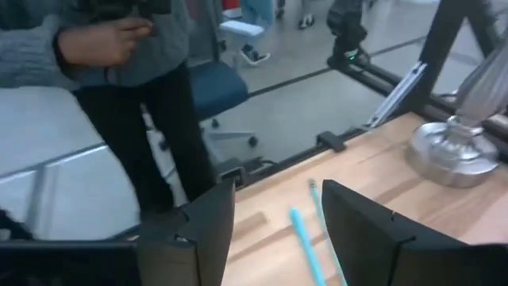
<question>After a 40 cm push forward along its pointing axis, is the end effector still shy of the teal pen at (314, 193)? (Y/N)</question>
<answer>N</answer>
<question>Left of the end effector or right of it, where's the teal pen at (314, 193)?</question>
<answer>right</answer>
